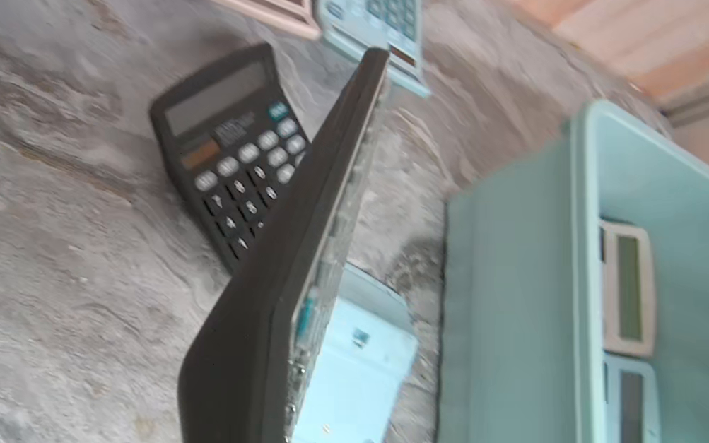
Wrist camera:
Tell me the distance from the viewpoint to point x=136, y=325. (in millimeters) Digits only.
294
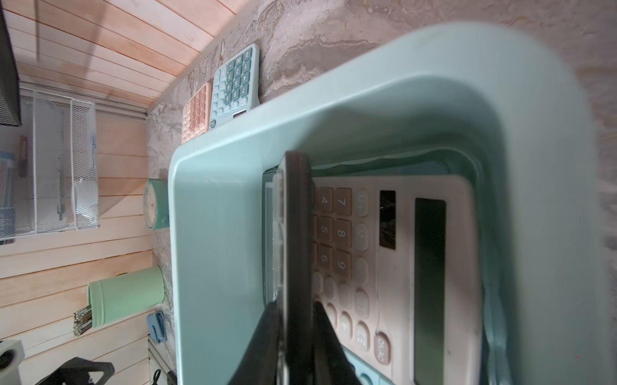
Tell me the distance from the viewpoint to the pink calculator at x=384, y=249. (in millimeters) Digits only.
136
